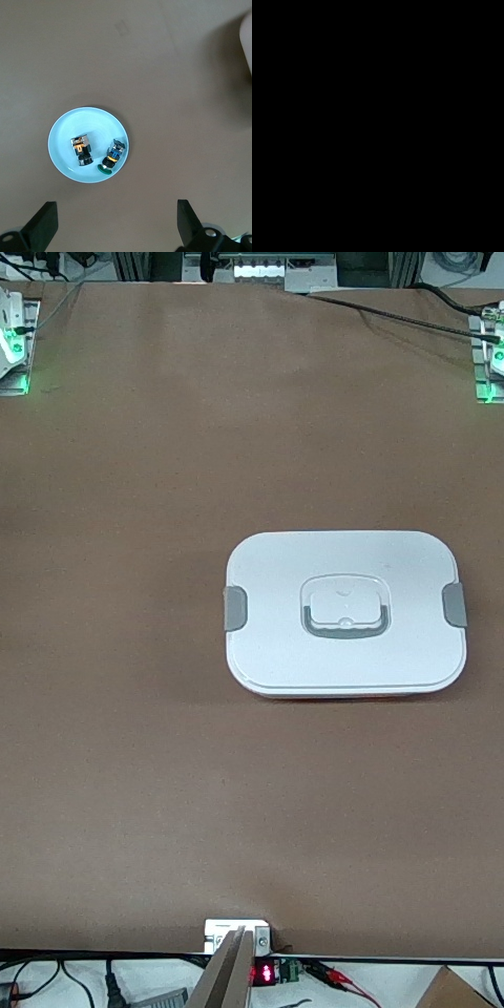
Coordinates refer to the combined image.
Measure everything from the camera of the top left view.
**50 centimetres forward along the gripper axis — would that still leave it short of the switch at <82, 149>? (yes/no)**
No

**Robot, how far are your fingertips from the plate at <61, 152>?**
361 millimetres

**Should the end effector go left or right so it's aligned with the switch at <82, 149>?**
Left

